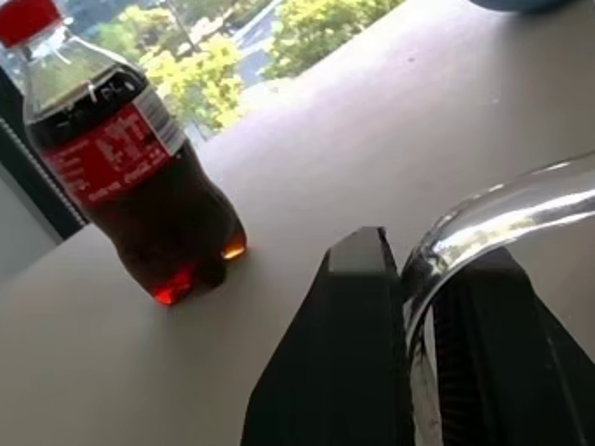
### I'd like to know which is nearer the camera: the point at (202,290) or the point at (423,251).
point at (423,251)

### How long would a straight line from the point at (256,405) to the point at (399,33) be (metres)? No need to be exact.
0.49

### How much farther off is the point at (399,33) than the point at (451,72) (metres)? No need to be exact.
0.12

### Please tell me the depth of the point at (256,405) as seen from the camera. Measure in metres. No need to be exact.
0.07

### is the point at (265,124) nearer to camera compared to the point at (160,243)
no

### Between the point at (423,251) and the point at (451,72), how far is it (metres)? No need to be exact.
0.34

